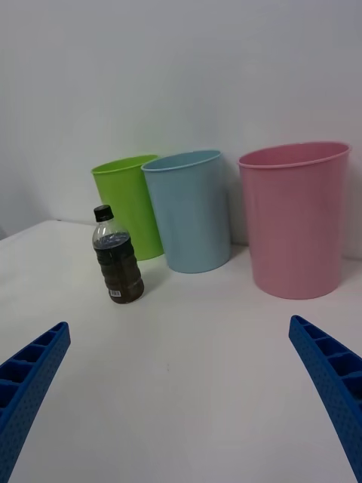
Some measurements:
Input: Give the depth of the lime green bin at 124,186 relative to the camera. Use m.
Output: About 0.627 m.
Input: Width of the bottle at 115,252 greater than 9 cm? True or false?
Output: False.
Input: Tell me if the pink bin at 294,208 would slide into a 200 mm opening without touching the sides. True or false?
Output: True.
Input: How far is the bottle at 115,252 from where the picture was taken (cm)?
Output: About 51.4 cm.
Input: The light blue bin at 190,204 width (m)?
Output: About 0.144 m.
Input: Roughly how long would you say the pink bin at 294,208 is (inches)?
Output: About 10.4 in.
